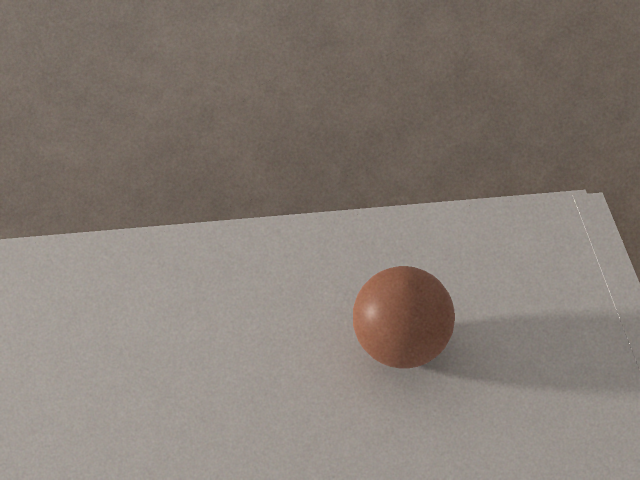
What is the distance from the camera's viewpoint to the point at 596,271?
511mm

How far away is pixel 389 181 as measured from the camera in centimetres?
113.0

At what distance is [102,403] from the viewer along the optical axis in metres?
0.464

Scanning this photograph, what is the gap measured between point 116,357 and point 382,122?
629 mm

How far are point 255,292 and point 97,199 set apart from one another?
0.536 m

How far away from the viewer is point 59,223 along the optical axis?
1.013 metres

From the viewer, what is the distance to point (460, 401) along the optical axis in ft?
1.516

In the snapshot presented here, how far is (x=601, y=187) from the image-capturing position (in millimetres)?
1260

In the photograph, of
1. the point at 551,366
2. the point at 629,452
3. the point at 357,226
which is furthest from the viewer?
the point at 357,226

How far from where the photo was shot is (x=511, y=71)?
3.555 feet

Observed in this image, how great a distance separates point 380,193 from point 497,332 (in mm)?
656

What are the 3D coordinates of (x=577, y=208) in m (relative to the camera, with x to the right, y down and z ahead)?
(0.125, -0.015, 0.540)

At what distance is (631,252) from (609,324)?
91.9cm

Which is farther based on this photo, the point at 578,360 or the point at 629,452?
the point at 578,360

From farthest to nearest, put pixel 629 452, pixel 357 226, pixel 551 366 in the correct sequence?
pixel 357 226 → pixel 551 366 → pixel 629 452

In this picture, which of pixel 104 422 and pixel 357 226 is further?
pixel 357 226

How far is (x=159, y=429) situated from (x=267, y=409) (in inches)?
1.77

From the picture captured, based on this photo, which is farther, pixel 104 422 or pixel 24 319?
pixel 24 319

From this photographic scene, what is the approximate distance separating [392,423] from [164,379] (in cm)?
9.8

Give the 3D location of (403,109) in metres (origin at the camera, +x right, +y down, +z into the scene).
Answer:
(0.080, -0.125, 1.067)

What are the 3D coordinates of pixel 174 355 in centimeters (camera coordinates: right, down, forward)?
(-6.3, 5.0, 48.1)

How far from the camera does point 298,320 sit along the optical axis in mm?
494

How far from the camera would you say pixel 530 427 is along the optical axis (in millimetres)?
453
